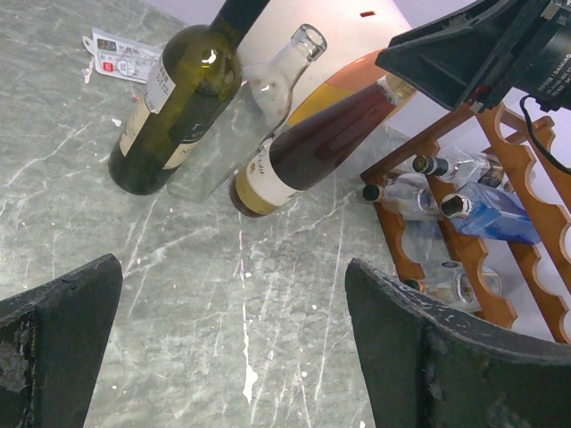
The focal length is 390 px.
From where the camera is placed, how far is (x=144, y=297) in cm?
40.0

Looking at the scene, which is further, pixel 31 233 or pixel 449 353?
pixel 31 233

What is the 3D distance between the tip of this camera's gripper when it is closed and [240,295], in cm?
34.3

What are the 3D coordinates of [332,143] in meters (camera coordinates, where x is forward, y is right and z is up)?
(0.412, 0.048, 0.074)

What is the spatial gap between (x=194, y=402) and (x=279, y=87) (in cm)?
32.5

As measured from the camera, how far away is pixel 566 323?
27.37 inches

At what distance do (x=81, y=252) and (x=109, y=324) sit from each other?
28.9 centimetres

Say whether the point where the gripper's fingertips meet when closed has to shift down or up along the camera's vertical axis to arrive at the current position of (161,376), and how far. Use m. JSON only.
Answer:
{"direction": "down", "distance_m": 0.146}

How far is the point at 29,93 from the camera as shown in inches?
16.51

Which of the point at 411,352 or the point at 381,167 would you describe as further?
the point at 381,167

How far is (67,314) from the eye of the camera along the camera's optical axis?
99 millimetres

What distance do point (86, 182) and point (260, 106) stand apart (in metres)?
0.218

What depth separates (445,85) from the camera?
1.080 ft

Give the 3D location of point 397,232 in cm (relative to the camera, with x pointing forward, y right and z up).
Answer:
(71.7, 20.0, -3.3)

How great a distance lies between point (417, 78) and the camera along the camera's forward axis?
337 mm

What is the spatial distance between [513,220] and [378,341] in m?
0.587

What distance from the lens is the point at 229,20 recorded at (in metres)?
0.297

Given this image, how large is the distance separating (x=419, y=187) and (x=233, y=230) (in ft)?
1.210

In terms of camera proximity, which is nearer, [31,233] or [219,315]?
[31,233]

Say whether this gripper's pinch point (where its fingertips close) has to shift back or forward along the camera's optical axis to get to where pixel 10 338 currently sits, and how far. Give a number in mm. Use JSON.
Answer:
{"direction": "back", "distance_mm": 74}

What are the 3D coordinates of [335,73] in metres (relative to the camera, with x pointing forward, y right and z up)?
(0.479, 0.059, 0.172)

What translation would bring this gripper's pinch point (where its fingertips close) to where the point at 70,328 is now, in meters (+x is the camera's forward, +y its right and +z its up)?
(-0.047, -0.039, -0.013)

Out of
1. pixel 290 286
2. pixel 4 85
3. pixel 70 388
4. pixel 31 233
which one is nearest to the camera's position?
pixel 70 388

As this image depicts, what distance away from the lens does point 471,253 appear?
2.002 feet

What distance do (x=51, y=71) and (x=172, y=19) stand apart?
266mm

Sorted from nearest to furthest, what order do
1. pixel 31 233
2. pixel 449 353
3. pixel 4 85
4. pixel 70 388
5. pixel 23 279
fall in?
pixel 449 353 → pixel 70 388 → pixel 23 279 → pixel 31 233 → pixel 4 85

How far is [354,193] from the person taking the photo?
73.9cm
